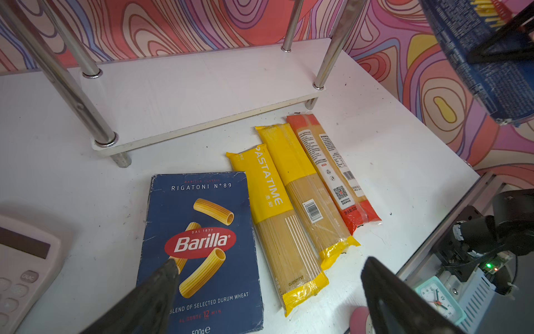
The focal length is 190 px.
**Question:** left or right to line up w/ the wide pasta box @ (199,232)?
**Answer:** left

**Question:** How far does the hand have to reach forward to get level with the wide pasta box in millimeters?
**Answer:** 127

